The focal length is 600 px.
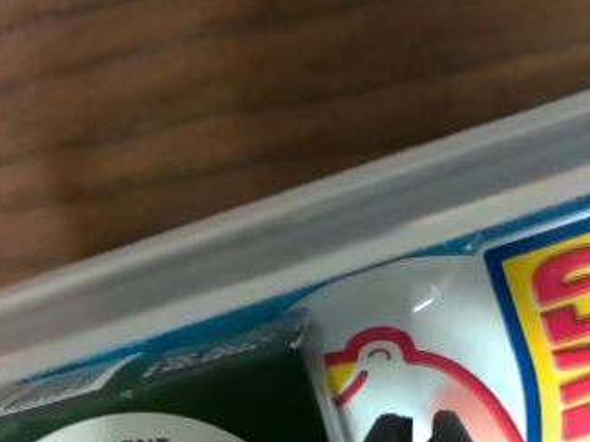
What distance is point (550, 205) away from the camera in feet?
0.326

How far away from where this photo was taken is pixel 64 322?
15.1 cm

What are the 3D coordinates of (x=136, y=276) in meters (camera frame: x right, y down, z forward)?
(-0.036, 0.013, 0.145)

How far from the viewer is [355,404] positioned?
0.109 meters

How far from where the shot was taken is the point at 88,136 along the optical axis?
147mm

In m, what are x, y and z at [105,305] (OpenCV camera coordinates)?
(-0.043, 0.020, 0.148)

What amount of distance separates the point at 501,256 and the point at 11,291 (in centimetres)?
11.6

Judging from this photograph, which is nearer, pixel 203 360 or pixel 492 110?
pixel 203 360

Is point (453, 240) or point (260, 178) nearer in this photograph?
point (453, 240)

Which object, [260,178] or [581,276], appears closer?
[581,276]

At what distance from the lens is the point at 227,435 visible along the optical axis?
0.312ft

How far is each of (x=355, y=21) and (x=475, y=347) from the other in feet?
0.248

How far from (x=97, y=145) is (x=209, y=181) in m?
0.027

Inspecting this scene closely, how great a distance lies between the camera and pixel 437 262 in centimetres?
10.5

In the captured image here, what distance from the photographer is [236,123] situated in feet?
0.458

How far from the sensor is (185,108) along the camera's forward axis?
142 mm

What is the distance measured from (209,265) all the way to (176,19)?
5.6 centimetres

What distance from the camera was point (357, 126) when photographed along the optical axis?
0.439ft

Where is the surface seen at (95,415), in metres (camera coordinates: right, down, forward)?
(-0.031, 0.031, 0.099)

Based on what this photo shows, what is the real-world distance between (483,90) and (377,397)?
0.229 feet

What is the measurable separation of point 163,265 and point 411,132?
6.4 cm
